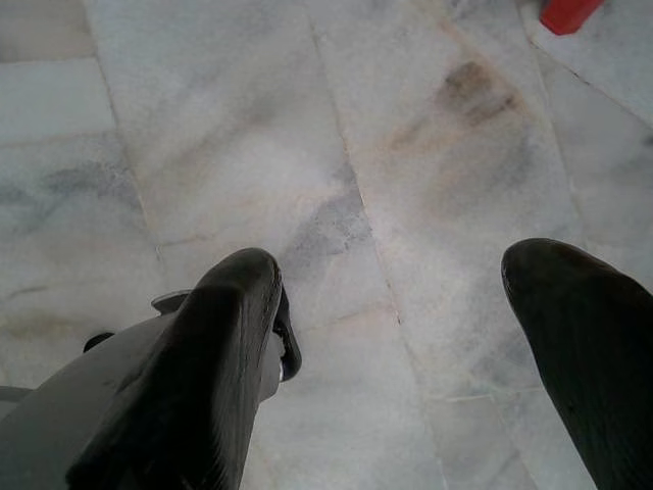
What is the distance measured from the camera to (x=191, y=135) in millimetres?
615

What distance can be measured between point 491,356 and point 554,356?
2.061 ft

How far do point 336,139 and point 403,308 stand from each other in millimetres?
281

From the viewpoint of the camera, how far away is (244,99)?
61.5 cm

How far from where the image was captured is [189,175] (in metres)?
0.62

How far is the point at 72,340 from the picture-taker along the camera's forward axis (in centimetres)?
62.6

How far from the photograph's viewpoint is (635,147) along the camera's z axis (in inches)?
25.40

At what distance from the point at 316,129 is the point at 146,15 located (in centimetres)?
29.7

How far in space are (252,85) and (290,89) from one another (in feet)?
0.19

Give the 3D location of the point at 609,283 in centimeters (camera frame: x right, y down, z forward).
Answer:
(4.9, 0.8, 7.2)

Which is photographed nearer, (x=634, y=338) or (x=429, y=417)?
(x=634, y=338)

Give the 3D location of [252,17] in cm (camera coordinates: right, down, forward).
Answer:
(-11.6, -32.6, 60.9)

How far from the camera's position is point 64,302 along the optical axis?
62.2cm

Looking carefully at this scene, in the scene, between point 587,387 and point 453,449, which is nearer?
point 587,387

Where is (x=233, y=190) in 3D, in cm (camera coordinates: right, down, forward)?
(-14.7, -7.2, 62.3)

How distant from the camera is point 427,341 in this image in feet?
2.12

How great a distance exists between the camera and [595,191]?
64.7 centimetres

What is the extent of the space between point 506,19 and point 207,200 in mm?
529

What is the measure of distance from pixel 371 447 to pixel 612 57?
0.71 m

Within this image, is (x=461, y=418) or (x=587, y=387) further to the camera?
(x=461, y=418)

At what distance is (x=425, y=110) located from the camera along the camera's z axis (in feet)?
2.06
